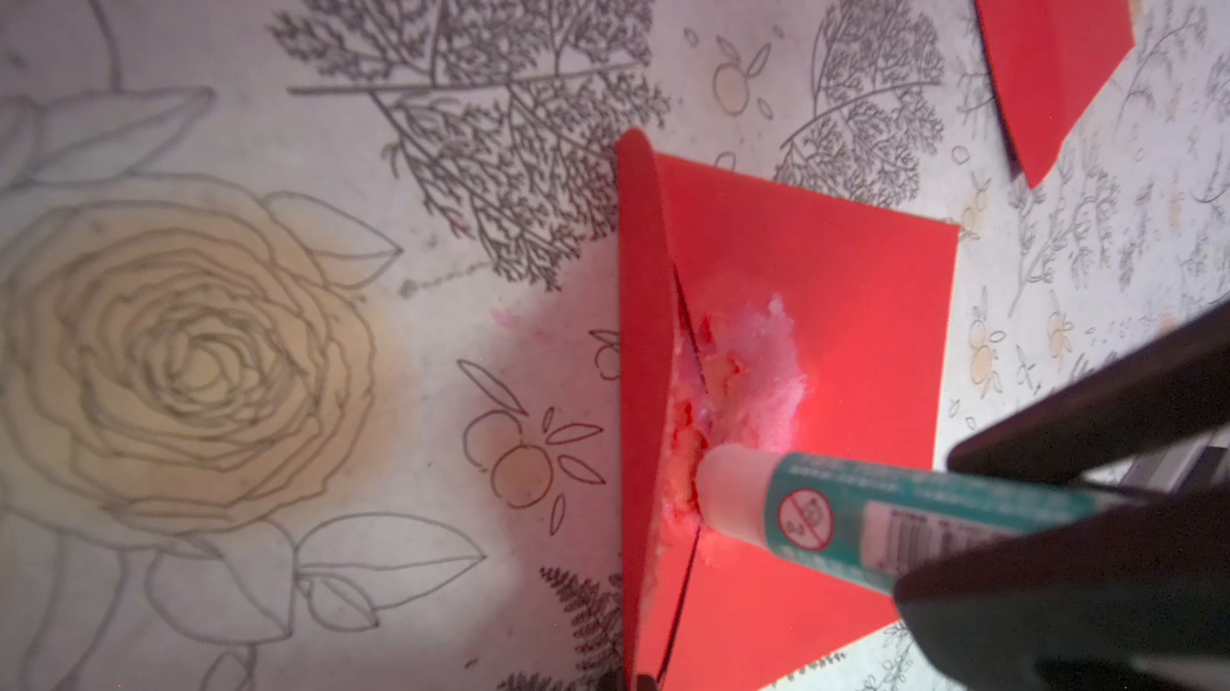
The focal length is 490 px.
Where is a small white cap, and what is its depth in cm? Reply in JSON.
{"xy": [739, 469], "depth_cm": 8.9}
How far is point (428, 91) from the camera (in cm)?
7.1
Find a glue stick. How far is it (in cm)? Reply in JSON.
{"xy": [861, 521], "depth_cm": 7.0}
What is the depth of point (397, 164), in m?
0.070
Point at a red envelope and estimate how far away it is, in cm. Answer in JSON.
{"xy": [753, 239], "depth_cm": 10.2}
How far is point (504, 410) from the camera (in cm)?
8.1
